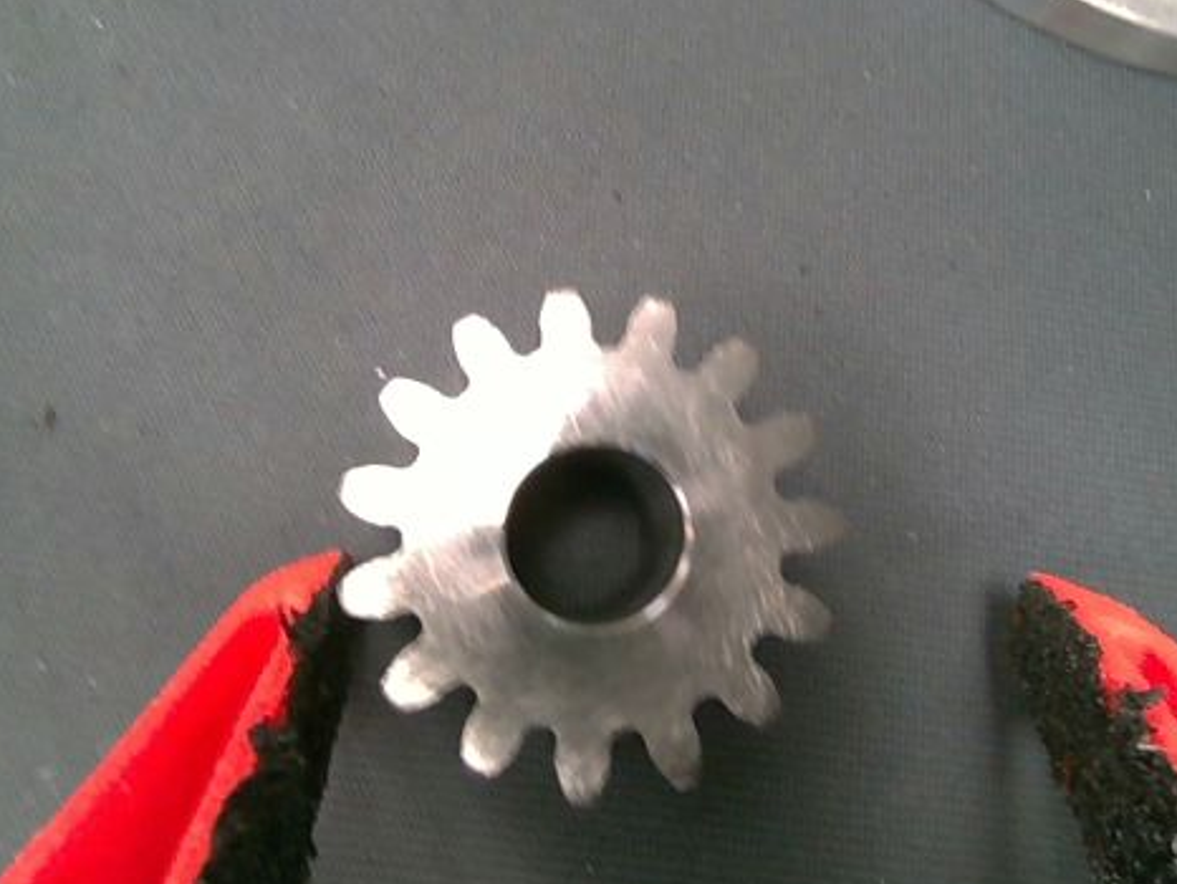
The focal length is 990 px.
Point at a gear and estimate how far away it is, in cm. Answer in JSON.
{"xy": [589, 680], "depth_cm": 7.7}
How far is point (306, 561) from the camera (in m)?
0.096
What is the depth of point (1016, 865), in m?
0.101
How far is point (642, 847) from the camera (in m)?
0.098
